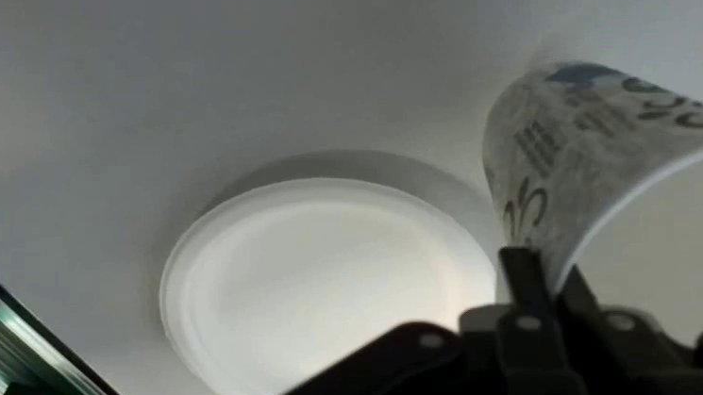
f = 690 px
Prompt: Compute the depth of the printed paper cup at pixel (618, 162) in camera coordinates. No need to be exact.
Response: approximately 15cm

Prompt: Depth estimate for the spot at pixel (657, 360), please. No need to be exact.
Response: approximately 11cm

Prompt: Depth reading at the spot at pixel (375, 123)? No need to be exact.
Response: approximately 27cm

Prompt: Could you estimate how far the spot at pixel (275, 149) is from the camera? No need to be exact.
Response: approximately 28cm

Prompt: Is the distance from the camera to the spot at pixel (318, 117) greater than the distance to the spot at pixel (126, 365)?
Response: no

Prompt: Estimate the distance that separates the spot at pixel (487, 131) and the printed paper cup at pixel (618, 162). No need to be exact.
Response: approximately 10cm

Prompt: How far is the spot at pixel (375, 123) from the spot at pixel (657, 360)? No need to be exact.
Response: approximately 18cm

